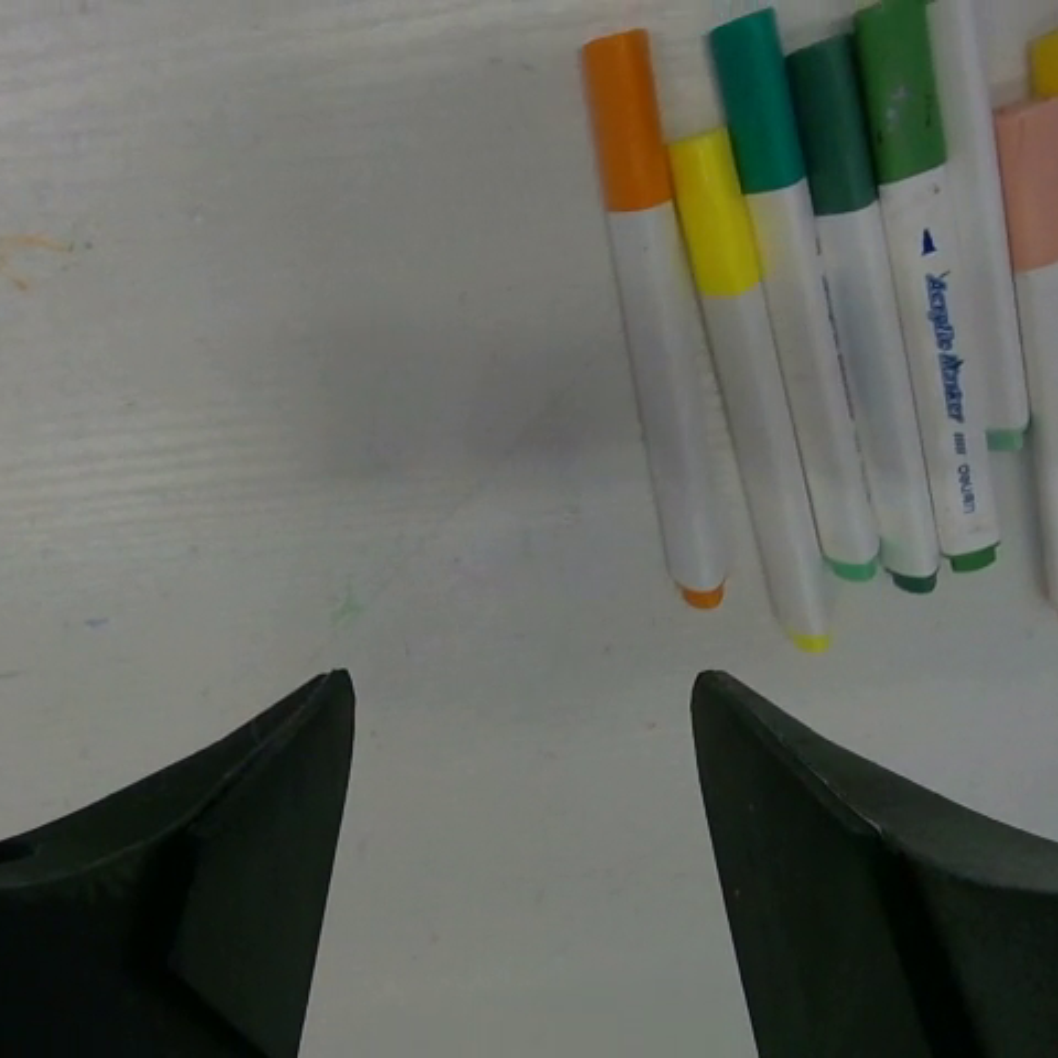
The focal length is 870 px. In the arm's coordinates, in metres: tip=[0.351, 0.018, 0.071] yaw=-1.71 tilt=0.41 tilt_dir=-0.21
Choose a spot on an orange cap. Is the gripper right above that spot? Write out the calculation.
Orange cap: at (622, 98)
Where the gripper would land: (515, 502)
Error right in the picture ≈ 0.020 m
Error up in the picture ≈ 0.086 m
Picture right, in the arm's axes = (cos(yaw), sin(yaw)) = (cos(-1.71), sin(-1.71)) = (-0.139, -0.990)
Picture up, in the arm's axes = (-sin(yaw), cos(yaw)) = (0.990, -0.139)
Move = error right · picture right + error up · picture up = 0.020 · (-0.139, -0.990) + 0.086 · (0.990, -0.139) = (0.082, -0.032) m
Target = tip + move = (0.351, 0.018) + (0.082, -0.032) = (0.433, -0.014) m
Distance to move = √(0.082² + (-0.032)²) = 0.088 m
Lined up (within 0.02 m)? 0.088 ≥ 0.02, so no
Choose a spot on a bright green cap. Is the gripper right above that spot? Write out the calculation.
Bright green cap: at (891, 100)
Where the gripper would land: (515, 502)
Error right in the picture ≈ 0.070 m
Error up in the picture ≈ 0.086 m
Picture right, in the arm's axes = (cos(yaw), sin(yaw)) = (cos(-1.71), sin(-1.71)) = (-0.139, -0.990)
Picture up, in the arm's axes = (-sin(yaw), cos(yaw)) = (0.990, -0.139)
Move = error right · picture right + error up · picture up = 0.070 · (-0.139, -0.990) + 0.086 · (0.990, -0.139) = (0.075, -0.081) m
Target = tip + move = (0.351, 0.018) + (0.075, -0.081) = (0.426, -0.063) m
Distance to move = √(0.075² + (-0.081)²) = 0.110 m
Lined up (within 0.02 m)? 0.110 ≥ 0.02, so no
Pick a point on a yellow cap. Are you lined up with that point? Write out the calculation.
Yellow cap: at (715, 214)
Where the gripper would land: (515, 502)
Error right in the picture ≈ 0.039 m
Error up in the picture ≈ 0.064 m
Picture right, in the arm's axes = (cos(yaw), sin(yaw)) = (cos(-1.71), sin(-1.71)) = (-0.139, -0.990)
Picture up, in the arm's axes = (-sin(yaw), cos(yaw)) = (0.990, -0.139)
Move = error right · picture right + error up · picture up = 0.039 · (-0.139, -0.990) + 0.064 · (0.990, -0.139) = (0.058, -0.048) m
Target = tip + move = (0.351, 0.018) + (0.058, -0.048) = (0.409, -0.030) m
Distance to move = √(0.058² + (-0.048)²) = 0.075 m
Lined up (within 0.02 m)? 0.075 ≥ 0.02, so no
